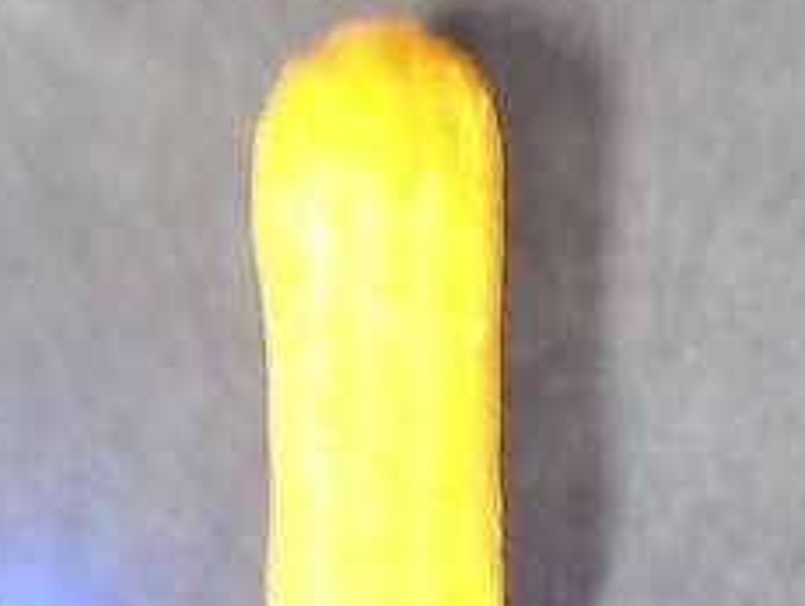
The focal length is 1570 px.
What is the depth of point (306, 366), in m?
0.256
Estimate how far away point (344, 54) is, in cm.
25.7
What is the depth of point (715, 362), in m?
0.263
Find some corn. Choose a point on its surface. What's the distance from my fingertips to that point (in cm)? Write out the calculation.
Where the fingertips would meet: pixel (341, 471), depth ≈ 13.4 cm
Corn: pixel (379, 138), depth ≈ 24.8 cm
Forward = object depth - fingertip depth = 24.8 - 13.4 = 11.4 cm
Right of the fingertips ≈ 0.6 cm
Down from the fingertips ≈ -3.0 cm
Distance = sqrt(forward^2 + right^2 + down^2) = sqrt(11.4^2 + 0.6^2 + (-3.0)^2) = 11.8 cm
